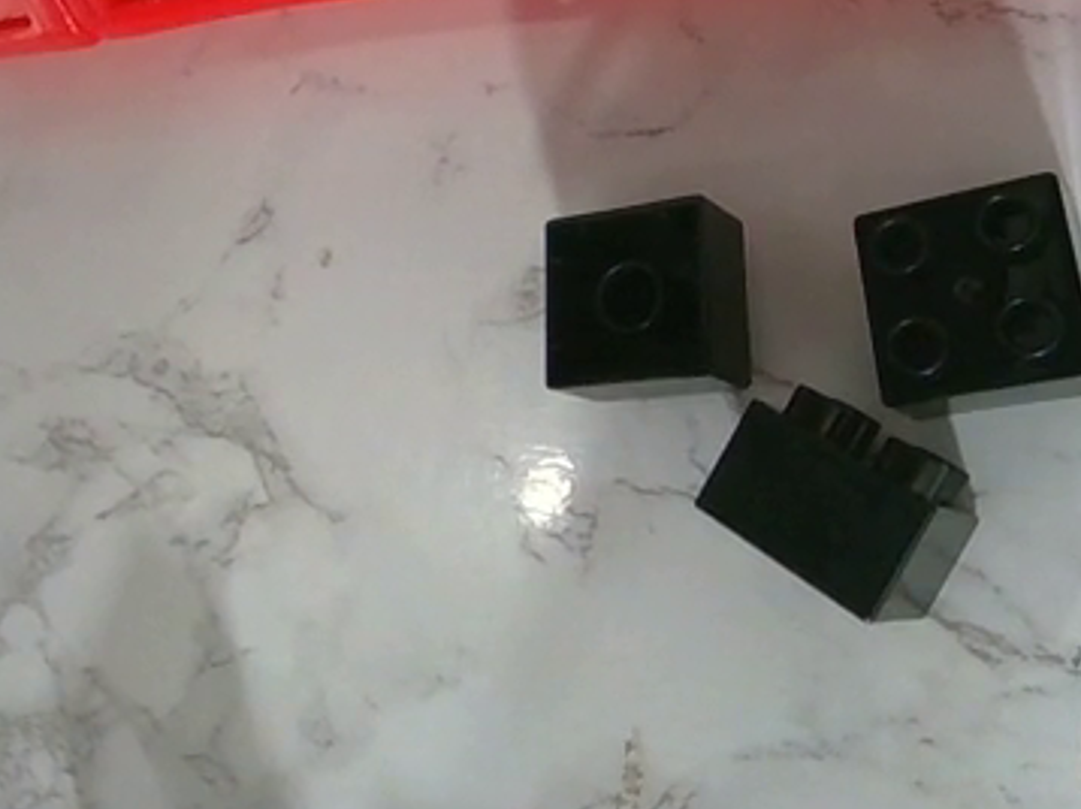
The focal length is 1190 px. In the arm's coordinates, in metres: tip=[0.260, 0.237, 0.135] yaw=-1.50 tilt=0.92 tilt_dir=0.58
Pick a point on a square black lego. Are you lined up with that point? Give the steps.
Square black lego: at (644, 279)
Going straight down, the gripper lands at: (925, 667)
Gap right in the image: about -0.035 m
Gap up in the image: about 0.064 m
Image right, in the arm's axes = (cos(yaw), sin(yaw)) = (cos(-1.50), sin(-1.50)) = (0.071, -0.997)
Image up, in the arm's axes = (-sin(yaw), cos(yaw)) = (0.997, 0.071)
Move = gap right * image right + gap up * image up = -0.035 * (0.071, -0.997) + 0.064 * (0.997, 0.071) = (0.061, 0.039) m
Target = tip + move = (0.260, 0.237) + (0.061, 0.039) = (0.321, 0.276) m
Length of the move = sqrt(0.061^2 + 0.039^2) = 0.072 m
Lined up (within 0.02 m)? 0.072 >= 0.02, so no
